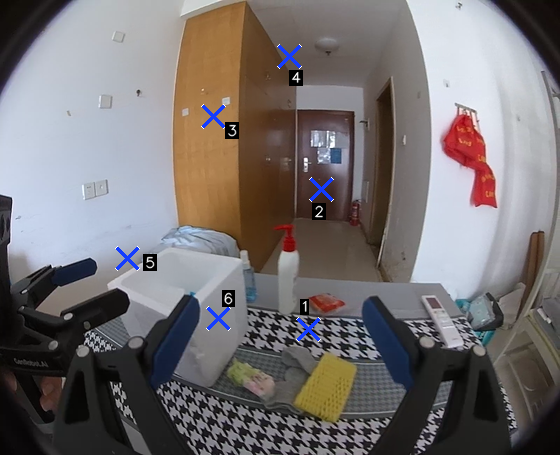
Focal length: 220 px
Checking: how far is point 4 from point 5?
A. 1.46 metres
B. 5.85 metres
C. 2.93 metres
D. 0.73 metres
C.
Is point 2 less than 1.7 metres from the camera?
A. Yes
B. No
B.
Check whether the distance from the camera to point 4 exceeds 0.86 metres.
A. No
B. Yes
B.
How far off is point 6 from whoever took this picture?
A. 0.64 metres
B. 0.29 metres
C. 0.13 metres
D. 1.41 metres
B.
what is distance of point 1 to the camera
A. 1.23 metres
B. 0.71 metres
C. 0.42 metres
C.
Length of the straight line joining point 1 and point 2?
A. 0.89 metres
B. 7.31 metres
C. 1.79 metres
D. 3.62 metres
D.
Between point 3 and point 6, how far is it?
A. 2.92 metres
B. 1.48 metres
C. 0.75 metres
B.
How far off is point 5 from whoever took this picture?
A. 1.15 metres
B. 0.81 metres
A.
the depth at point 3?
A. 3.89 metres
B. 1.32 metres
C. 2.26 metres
B.
